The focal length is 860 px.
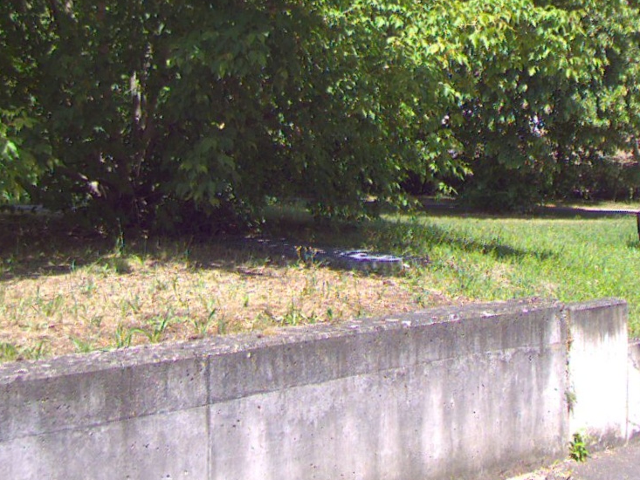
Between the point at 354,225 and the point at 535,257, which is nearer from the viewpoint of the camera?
the point at 535,257

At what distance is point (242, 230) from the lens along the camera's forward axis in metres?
7.63

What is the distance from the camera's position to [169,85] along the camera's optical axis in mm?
5751

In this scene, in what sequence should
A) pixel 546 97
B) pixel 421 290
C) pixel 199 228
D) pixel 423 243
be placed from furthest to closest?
pixel 546 97 → pixel 199 228 → pixel 423 243 → pixel 421 290

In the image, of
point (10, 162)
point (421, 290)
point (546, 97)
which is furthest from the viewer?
point (546, 97)

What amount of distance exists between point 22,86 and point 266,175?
9.37ft

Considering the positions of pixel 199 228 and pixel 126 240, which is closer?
pixel 126 240

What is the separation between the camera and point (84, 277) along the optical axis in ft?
15.0

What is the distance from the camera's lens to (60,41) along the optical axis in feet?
19.8

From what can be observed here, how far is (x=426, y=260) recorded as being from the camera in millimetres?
6191

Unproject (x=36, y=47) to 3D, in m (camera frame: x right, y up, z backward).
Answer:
(-2.15, 1.40, -6.29)

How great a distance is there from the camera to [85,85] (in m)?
5.78

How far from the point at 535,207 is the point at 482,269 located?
16.4 m

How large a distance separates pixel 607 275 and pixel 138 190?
430 centimetres

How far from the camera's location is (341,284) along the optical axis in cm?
465

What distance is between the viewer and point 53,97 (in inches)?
240

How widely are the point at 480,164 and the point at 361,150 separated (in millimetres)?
12959

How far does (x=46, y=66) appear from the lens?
18.9ft

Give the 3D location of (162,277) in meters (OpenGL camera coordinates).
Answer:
(-0.90, -0.20, -4.86)

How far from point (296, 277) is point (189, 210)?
2.93 meters

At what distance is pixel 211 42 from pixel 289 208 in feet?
16.8

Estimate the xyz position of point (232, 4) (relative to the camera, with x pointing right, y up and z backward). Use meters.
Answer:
(-0.63, 1.64, -6.09)

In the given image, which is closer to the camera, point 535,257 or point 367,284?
point 367,284
